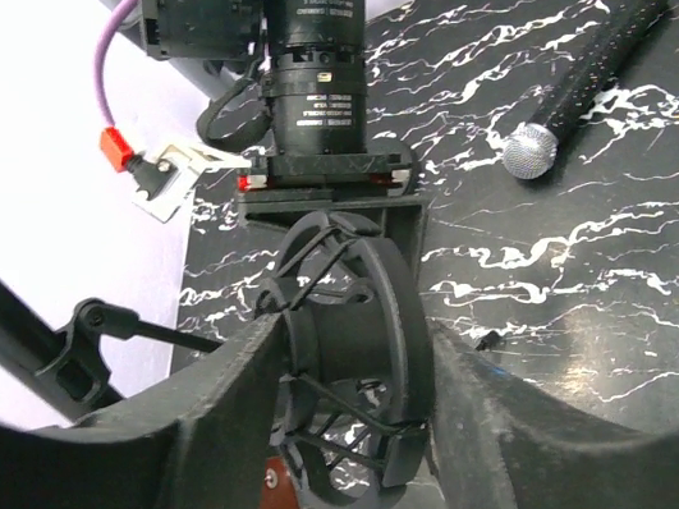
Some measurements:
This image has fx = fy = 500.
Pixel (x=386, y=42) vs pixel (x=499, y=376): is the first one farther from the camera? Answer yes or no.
yes
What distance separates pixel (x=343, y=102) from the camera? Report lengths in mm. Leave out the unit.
277
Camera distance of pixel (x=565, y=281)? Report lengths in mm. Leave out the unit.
466
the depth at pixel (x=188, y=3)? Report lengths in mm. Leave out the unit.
247
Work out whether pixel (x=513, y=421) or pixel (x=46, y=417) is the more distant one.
pixel (x=46, y=417)
